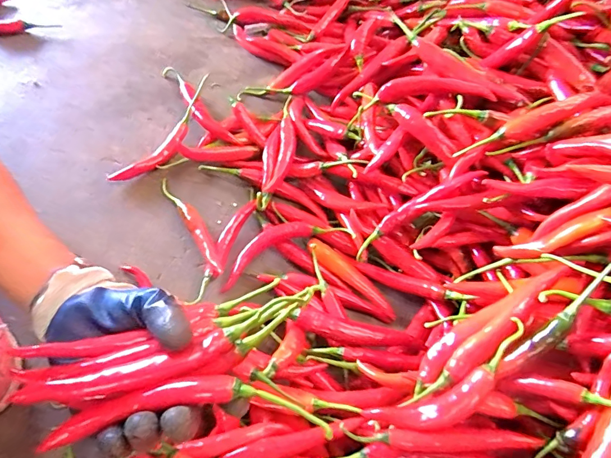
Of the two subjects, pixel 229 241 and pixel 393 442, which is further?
pixel 229 241

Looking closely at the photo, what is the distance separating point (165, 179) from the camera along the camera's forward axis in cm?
49.4

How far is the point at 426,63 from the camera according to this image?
18.09 inches

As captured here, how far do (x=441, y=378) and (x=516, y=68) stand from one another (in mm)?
337

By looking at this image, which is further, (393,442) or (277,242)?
(277,242)

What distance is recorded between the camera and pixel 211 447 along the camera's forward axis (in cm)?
32.9

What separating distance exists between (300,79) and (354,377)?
410mm

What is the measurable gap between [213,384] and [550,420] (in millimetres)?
240

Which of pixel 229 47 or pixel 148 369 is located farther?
pixel 229 47

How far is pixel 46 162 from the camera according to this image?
501 mm

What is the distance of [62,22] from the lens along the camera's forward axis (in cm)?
62.1

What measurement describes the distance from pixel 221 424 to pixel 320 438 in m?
0.084

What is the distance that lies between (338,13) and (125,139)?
371mm

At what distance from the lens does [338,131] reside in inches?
19.52

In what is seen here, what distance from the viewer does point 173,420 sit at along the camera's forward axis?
9.21 inches

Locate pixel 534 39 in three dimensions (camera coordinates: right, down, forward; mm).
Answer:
(223, -184, 409)

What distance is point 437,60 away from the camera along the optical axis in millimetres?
449

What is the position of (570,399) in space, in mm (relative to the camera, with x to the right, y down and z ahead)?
(174, 112, 276)

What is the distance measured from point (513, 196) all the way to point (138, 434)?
342mm

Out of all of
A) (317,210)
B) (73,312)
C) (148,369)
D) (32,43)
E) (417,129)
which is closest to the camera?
(148,369)

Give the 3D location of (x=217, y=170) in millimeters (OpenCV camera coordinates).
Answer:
(-106, -70, 507)

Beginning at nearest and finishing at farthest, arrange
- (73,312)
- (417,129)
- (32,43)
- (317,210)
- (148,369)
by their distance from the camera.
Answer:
(148,369), (73,312), (417,129), (317,210), (32,43)

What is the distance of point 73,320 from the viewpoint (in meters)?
0.288
